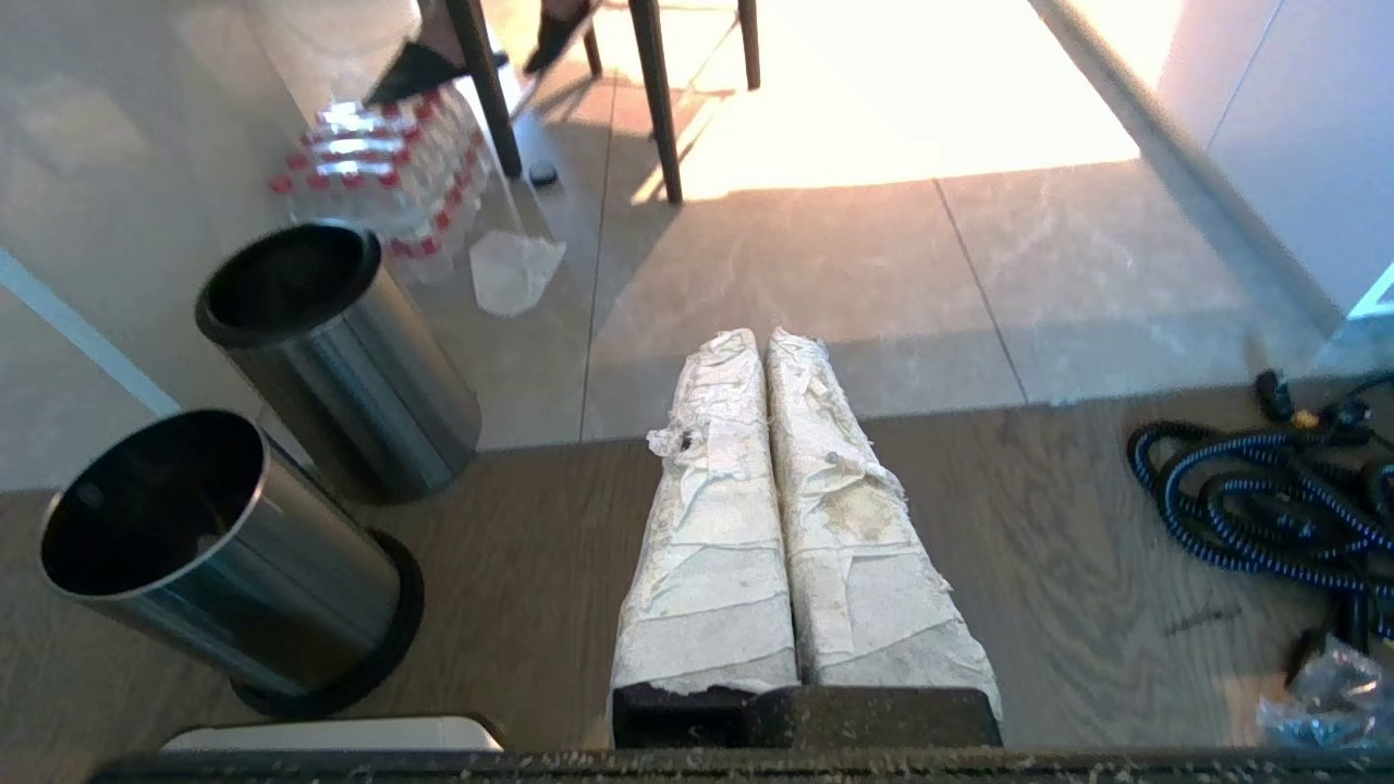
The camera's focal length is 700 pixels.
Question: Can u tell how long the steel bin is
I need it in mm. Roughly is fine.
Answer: 366 mm

